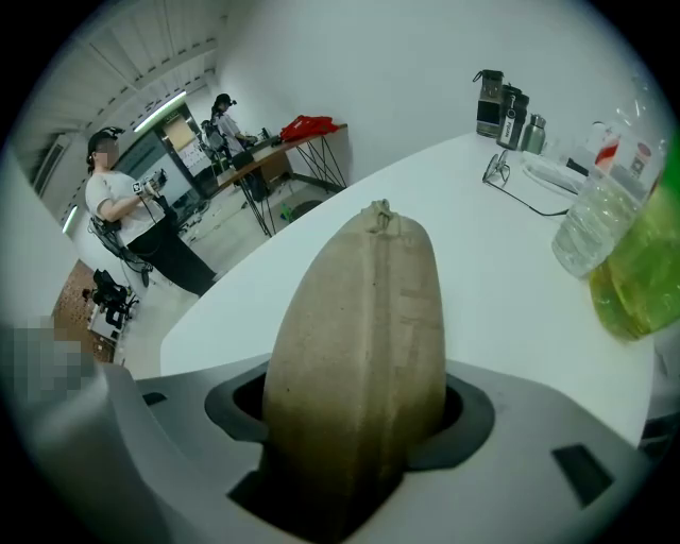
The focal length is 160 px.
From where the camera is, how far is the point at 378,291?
67 mm

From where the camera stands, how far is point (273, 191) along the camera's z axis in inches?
90.06

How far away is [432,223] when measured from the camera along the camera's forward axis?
166 millimetres

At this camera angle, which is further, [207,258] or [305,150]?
[207,258]

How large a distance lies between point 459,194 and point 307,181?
240.2 centimetres

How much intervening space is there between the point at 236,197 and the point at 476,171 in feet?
11.971

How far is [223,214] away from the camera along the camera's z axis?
2356mm

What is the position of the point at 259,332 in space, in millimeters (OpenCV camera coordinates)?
(-82, 55, 141)

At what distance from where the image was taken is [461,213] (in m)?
0.166

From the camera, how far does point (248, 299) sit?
16.7 cm

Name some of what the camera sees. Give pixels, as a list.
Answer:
- glasses case (367, 341)

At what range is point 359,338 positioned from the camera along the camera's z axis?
0.199 ft

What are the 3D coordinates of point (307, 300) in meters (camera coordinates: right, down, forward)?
(-0.017, 0.011, 0.072)

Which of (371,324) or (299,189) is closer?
(371,324)

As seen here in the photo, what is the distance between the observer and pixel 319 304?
0.069 metres

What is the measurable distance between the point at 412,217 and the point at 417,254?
12.8cm

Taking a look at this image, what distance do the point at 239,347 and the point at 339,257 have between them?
0.143 meters

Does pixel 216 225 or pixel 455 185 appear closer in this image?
pixel 455 185
